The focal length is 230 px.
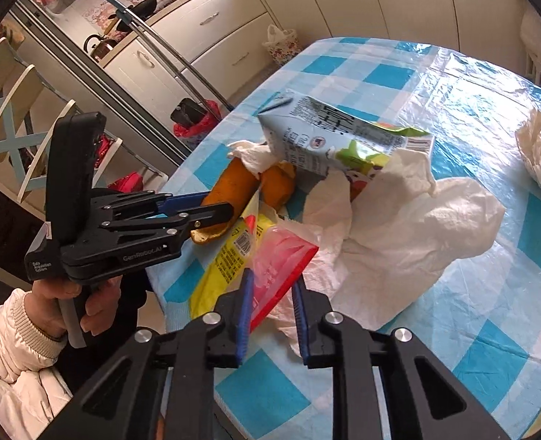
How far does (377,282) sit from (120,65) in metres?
1.254

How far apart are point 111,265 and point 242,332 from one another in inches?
3.75

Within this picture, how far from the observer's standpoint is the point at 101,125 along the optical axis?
0.413ft

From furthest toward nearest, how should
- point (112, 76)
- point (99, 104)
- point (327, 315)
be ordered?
point (112, 76), point (99, 104), point (327, 315)

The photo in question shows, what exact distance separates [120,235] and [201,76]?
75.2 cm

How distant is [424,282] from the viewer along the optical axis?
10.7 centimetres

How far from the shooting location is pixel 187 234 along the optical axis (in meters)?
0.151

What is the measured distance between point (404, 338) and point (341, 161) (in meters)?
0.105

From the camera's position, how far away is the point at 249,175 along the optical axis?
7.75 inches

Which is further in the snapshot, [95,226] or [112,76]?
[112,76]

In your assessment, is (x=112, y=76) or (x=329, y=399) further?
(x=112, y=76)

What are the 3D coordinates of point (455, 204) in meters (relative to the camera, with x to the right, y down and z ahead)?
(0.093, -0.008, 0.085)

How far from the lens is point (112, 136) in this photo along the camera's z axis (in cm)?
43.1

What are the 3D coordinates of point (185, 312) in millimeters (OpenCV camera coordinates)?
(-79, 86, 186)

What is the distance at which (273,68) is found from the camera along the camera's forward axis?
1259mm

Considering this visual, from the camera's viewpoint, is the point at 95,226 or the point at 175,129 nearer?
the point at 95,226

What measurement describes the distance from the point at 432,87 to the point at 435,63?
2.63 inches

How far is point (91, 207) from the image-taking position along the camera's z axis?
5.85 inches

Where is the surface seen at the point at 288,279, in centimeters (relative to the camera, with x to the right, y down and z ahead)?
(0.9, 3.0, 10.9)

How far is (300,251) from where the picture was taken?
0.368 ft

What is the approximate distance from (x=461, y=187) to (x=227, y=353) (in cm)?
13.0

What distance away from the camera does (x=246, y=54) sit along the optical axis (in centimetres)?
109.3

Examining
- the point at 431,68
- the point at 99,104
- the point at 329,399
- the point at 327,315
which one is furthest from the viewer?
the point at 99,104
